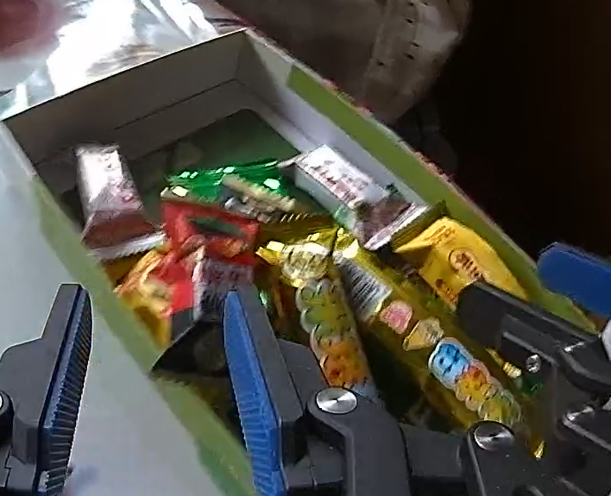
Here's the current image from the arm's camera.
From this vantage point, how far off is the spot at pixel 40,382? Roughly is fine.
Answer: 3 inches
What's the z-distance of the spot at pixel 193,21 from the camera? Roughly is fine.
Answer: 13 inches
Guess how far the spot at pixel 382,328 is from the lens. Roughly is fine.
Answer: 7 inches
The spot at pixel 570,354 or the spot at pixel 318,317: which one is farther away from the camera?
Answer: the spot at pixel 318,317
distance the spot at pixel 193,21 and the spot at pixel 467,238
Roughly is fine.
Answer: 9 inches
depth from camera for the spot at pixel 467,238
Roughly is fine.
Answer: 9 inches
